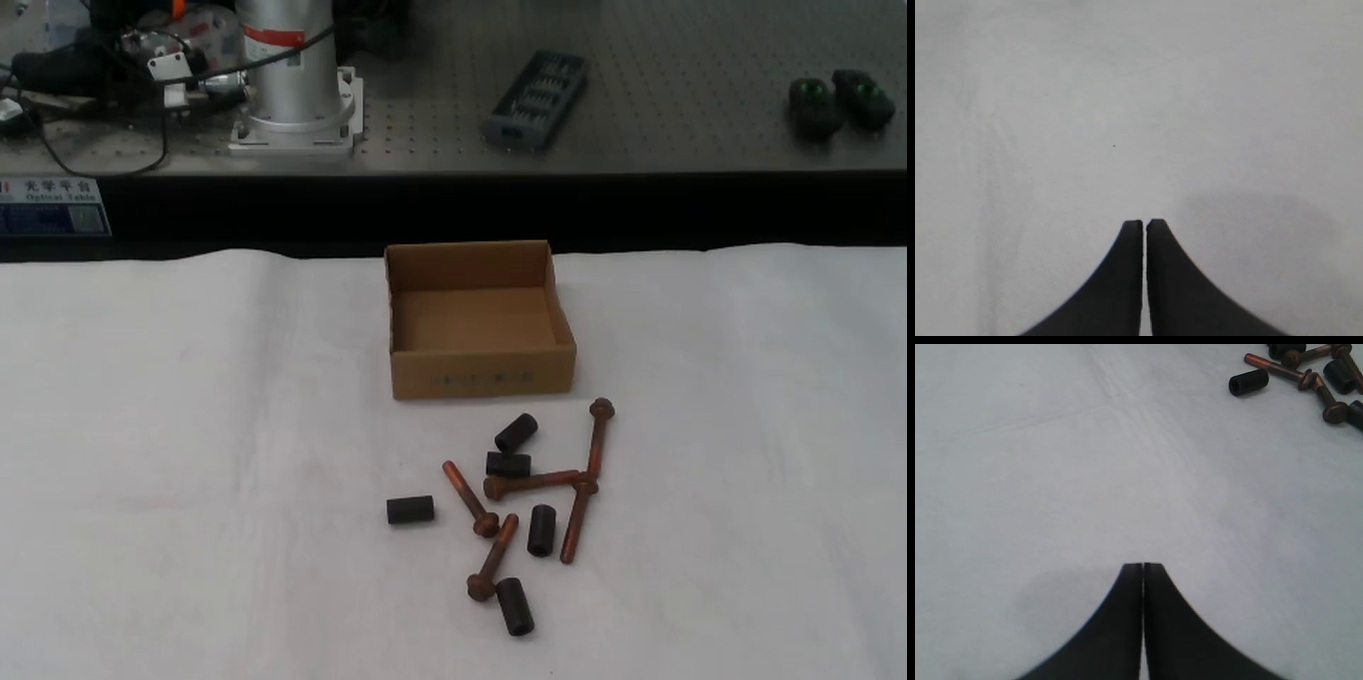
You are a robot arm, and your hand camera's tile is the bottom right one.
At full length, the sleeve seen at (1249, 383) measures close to 0.039 m.
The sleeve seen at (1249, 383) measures 0.019 m across.
